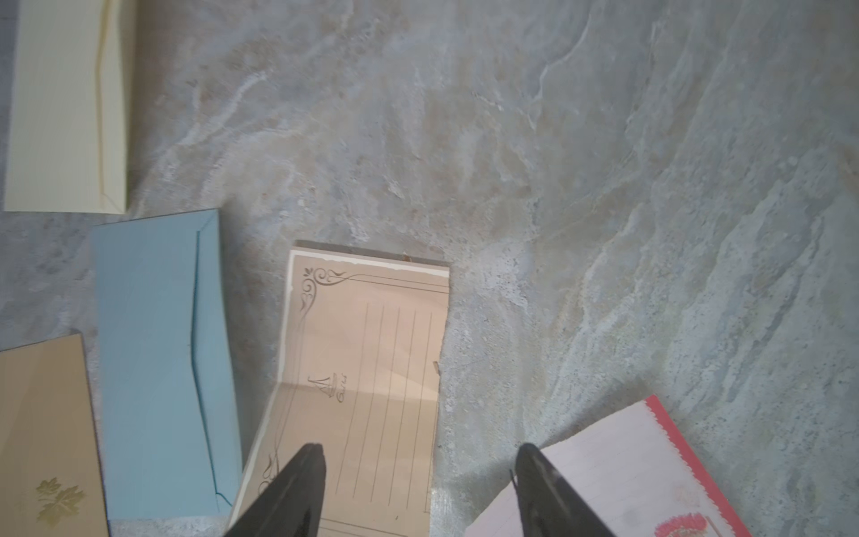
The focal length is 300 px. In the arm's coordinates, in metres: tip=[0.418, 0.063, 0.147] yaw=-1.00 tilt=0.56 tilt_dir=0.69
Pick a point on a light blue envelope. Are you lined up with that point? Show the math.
Light blue envelope: pixel (171, 455)
Where the gripper would land: (431, 375)
Error right in the image ≈ -0.204 m
Error up in the image ≈ -0.061 m
Image right, in the arm's axes = (cos(yaw), sin(yaw)) = (cos(-1.00), sin(-1.00)) = (0.540, -0.841)
Image up, in the arm's axes = (-sin(yaw), cos(yaw)) = (0.841, 0.540)
Move = error right × image right + error up × image up = -0.204 × (0.540, -0.841) + (-0.061) × (0.841, 0.540) = (-0.161, 0.139) m
New position = tip + move = (0.418, 0.063) + (-0.161, 0.139) = (0.257, 0.202) m
Distance to move = √((-0.161)² + 0.139²) = 0.213 m
Lined up (within 0.02 m)? 0.213 ≥ 0.02, so no
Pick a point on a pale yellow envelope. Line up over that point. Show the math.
Pale yellow envelope: pixel (67, 498)
Where the gripper would land: (431, 375)
Error right in the image ≈ -0.293 m
Error up in the image ≈ -0.096 m
Image right, in the arm's axes = (cos(yaw), sin(yaw)) = (cos(-1.00), sin(-1.00)) = (0.540, -0.841)
Image up, in the arm's axes = (-sin(yaw), cos(yaw)) = (0.841, 0.540)
Move = error right × image right + error up × image up = -0.293 × (0.540, -0.841) + (-0.096) × (0.841, 0.540) = (-0.239, 0.195) m
New position = tip + move = (0.418, 0.063) + (-0.239, 0.195) = (0.179, 0.258) m
Distance to move = √((-0.239)² + 0.195²) = 0.308 m
Lined up before moving (within 0.02 m)? 0.308 ≥ 0.02, so no
